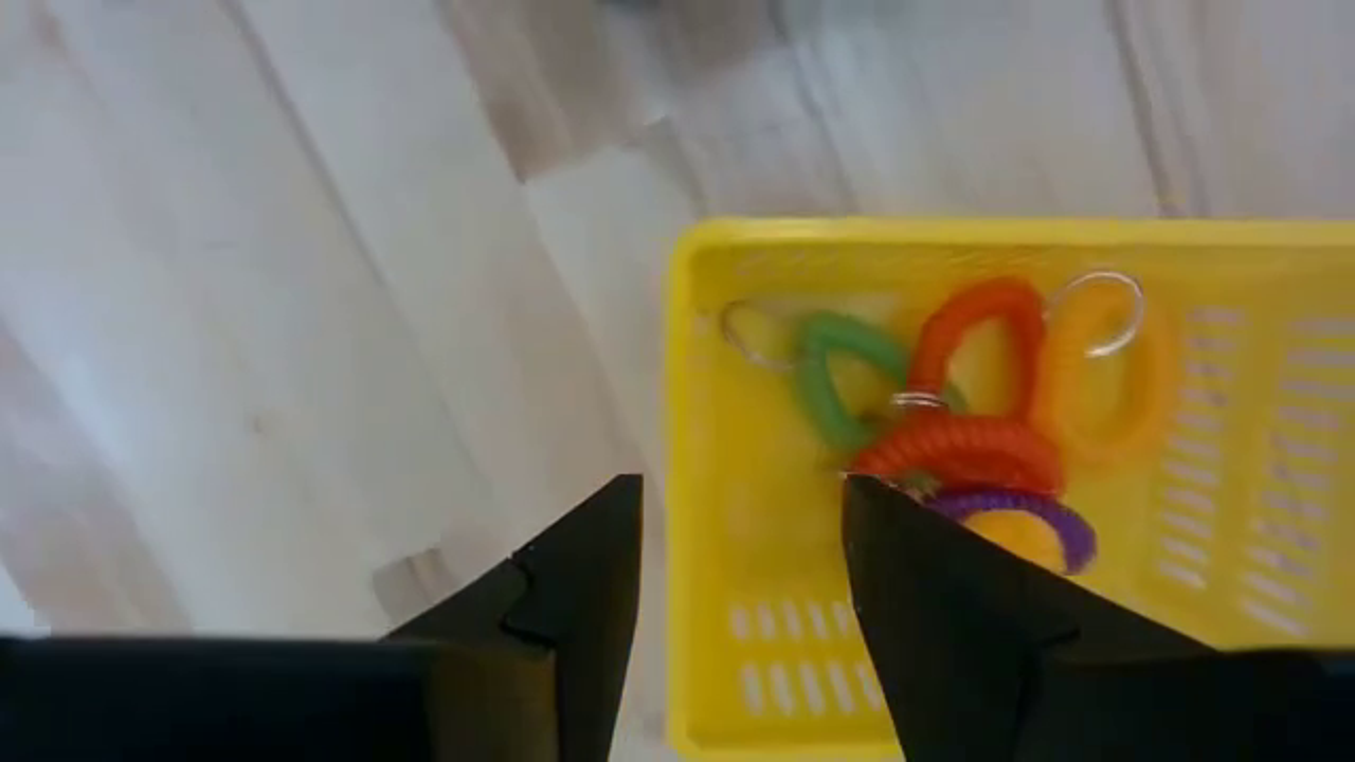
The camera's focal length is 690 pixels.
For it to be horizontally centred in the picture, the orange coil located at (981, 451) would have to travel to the left.
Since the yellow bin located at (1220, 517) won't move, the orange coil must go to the right in the image to meet it.
